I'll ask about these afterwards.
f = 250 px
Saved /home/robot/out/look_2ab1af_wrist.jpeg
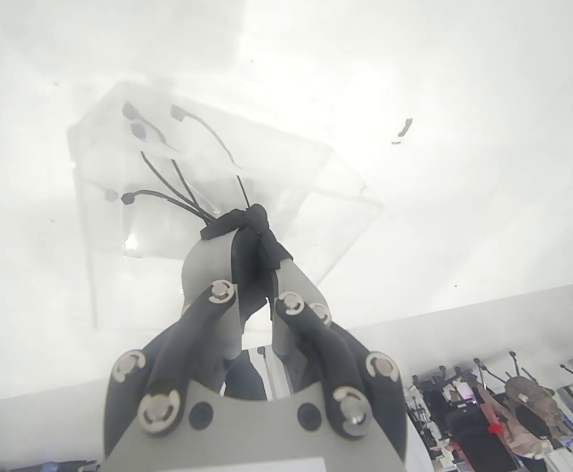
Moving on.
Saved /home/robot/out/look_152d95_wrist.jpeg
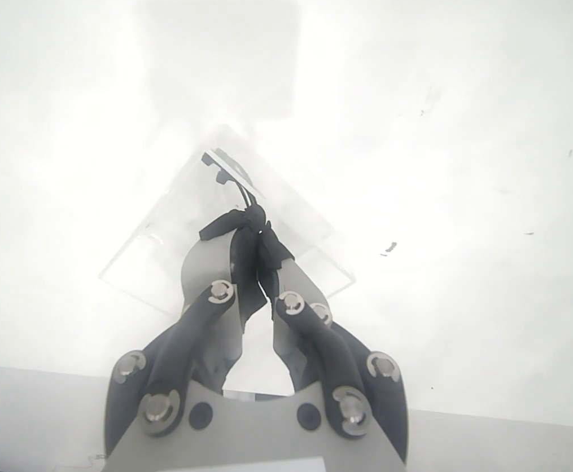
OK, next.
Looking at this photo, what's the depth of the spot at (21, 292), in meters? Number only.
0.181
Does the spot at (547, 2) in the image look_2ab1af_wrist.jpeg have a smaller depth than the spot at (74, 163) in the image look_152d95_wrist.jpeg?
Yes
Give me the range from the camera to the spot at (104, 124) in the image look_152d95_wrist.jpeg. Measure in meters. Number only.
0.119
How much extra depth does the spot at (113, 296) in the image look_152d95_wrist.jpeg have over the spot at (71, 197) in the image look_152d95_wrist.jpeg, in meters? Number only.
0.048
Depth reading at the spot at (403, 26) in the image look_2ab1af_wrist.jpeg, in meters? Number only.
0.095
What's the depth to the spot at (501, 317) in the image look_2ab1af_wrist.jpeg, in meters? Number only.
2.553
